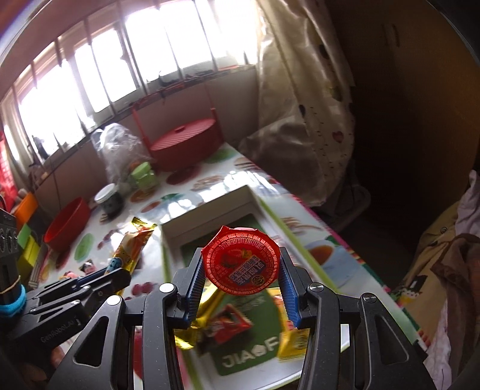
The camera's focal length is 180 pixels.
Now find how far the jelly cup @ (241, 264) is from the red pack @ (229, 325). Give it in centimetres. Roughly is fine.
My estimate is 10 cm.
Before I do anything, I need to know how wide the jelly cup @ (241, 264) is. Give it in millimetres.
I'd estimate 45 mm.
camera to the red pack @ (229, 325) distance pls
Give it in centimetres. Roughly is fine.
15 cm or so.
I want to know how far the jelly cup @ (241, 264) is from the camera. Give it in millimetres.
It's 101 mm away.
